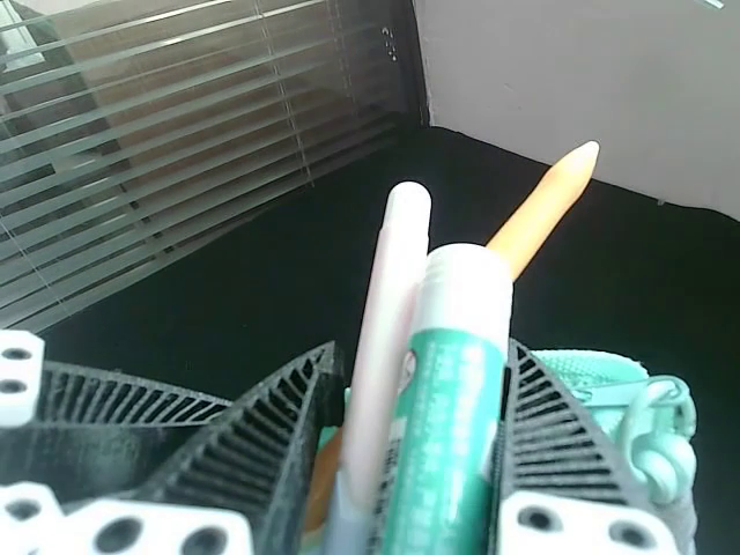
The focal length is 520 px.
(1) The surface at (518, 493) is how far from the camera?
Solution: 7.9 cm
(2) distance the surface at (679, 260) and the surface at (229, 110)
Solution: 54.2 cm
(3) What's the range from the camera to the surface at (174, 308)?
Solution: 58.4 cm
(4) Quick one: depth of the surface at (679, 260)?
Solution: 48.3 cm
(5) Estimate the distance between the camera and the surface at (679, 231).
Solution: 51.1 cm
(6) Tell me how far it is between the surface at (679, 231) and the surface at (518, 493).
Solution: 51.3 cm
